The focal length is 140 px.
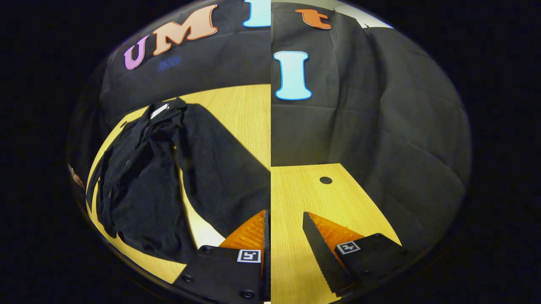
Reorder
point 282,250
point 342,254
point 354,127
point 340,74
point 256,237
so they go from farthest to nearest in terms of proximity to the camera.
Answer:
point 354,127, point 340,74, point 282,250, point 256,237, point 342,254

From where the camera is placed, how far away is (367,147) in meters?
0.656

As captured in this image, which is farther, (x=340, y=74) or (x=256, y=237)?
(x=340, y=74)

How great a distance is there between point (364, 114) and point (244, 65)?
674 millimetres

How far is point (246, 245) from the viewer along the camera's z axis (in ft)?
0.239

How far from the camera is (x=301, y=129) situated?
2.036 feet

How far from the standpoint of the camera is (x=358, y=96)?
519mm

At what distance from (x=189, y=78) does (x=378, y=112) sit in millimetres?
1064

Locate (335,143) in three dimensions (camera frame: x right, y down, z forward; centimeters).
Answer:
(34.4, -12.7, 65.3)

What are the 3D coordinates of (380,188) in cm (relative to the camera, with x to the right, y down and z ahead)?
(68.8, 16.5, 64.2)

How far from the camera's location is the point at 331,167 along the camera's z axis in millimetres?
613

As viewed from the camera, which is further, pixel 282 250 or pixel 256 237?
pixel 282 250

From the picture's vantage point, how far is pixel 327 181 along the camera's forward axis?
1.684ft

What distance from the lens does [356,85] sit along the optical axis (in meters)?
0.492

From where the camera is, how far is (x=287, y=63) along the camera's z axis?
478 millimetres

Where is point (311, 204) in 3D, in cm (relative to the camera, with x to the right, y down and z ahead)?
(13.5, 14.2, 41.0)

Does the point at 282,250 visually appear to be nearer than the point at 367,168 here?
Yes

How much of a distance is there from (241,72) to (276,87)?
0.192m

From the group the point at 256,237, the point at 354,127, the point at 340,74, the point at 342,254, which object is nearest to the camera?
the point at 342,254

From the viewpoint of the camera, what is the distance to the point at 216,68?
487mm

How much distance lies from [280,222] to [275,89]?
59.6 cm

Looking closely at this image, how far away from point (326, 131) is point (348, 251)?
0.666 metres

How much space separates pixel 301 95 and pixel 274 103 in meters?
0.134
